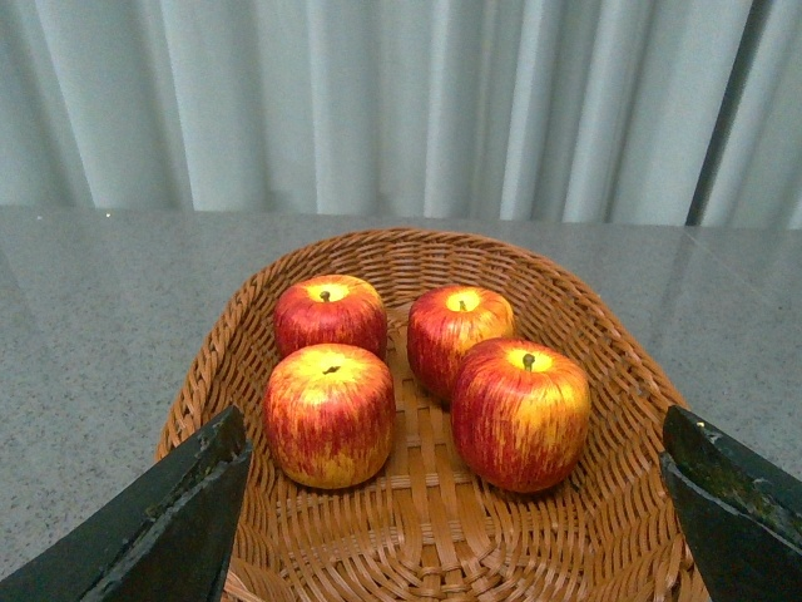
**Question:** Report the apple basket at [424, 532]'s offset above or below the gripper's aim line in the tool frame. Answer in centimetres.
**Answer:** down by 14.1 centimetres

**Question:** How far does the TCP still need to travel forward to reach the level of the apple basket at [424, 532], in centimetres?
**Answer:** about 7.5 centimetres

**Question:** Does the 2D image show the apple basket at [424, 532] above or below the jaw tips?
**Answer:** below

